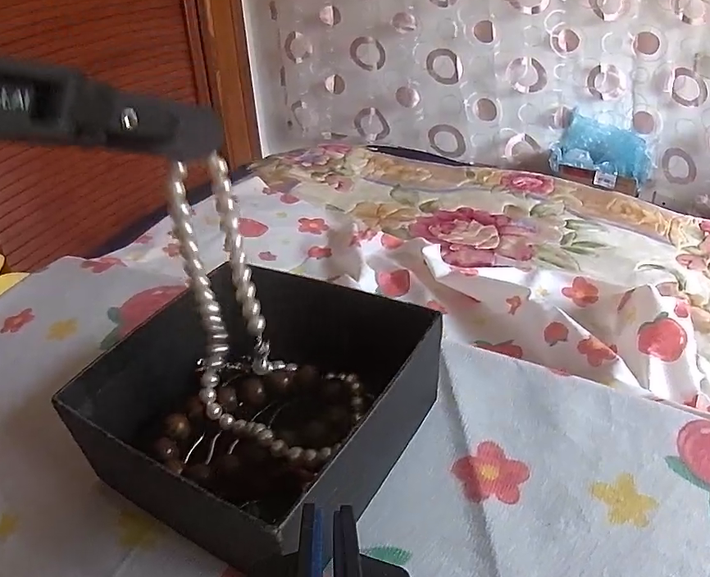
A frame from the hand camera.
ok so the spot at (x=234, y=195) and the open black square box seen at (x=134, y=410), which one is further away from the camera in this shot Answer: spot at (x=234, y=195)
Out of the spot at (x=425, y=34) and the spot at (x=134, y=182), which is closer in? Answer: spot at (x=134, y=182)
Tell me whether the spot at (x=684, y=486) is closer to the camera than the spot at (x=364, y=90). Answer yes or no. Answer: yes
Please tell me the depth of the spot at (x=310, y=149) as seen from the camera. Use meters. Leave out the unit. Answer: 1.5
